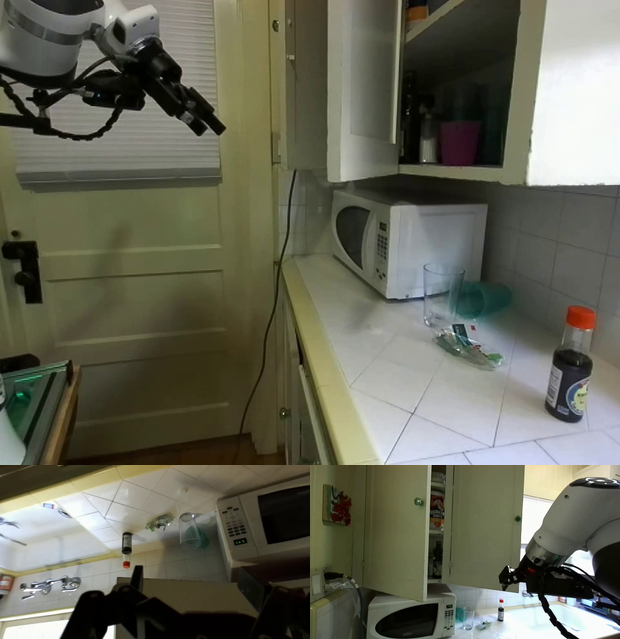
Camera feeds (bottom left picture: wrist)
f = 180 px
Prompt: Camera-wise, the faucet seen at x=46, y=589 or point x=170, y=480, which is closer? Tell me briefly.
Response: Closer: point x=170, y=480

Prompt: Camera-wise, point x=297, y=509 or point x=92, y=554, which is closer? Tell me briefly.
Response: Closer: point x=297, y=509

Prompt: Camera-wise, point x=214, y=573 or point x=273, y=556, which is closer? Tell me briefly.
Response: Closer: point x=273, y=556

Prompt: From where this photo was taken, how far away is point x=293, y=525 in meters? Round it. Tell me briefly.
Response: Depth: 0.53 m.

